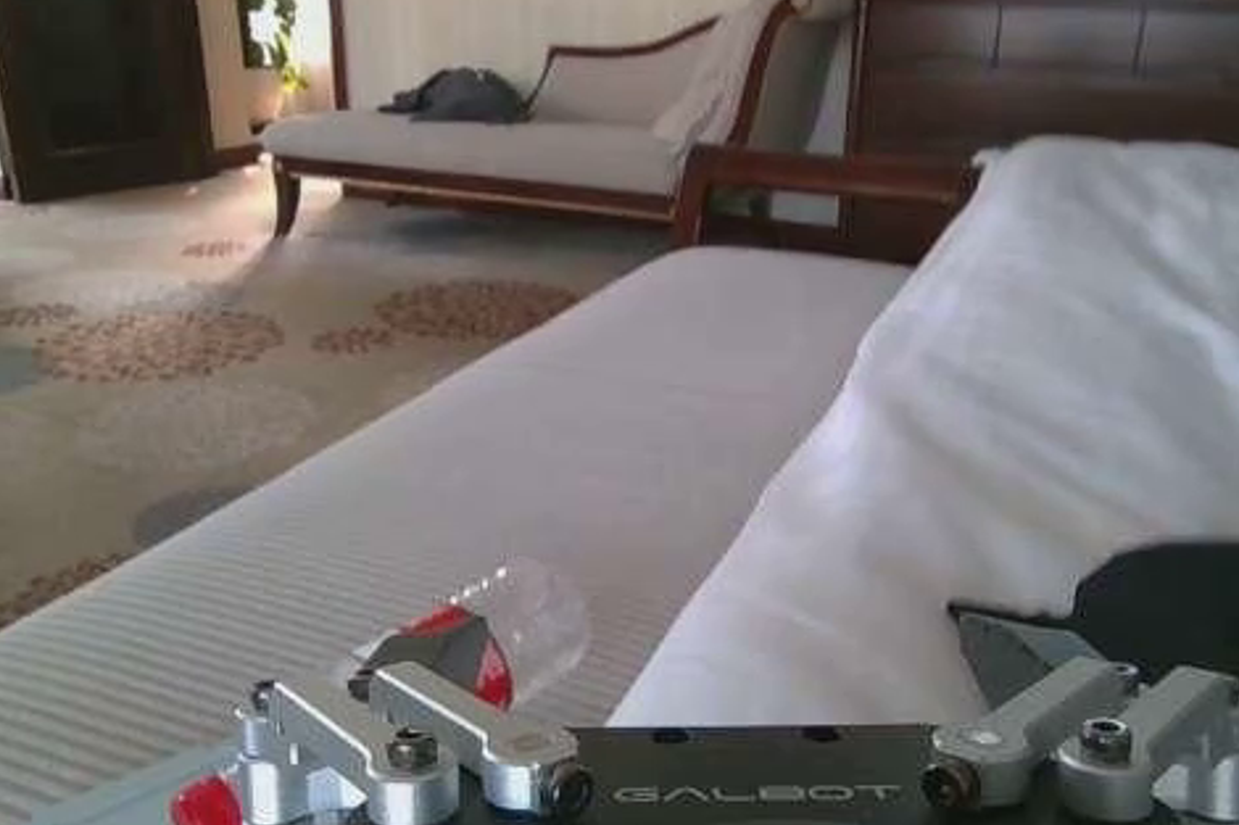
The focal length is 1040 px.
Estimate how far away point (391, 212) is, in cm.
404.6
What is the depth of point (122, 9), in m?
4.20
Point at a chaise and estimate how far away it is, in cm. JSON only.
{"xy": [755, 56], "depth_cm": 281.9}
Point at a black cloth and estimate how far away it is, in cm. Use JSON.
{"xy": [457, 93], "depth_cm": 361.4}
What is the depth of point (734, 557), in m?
0.38
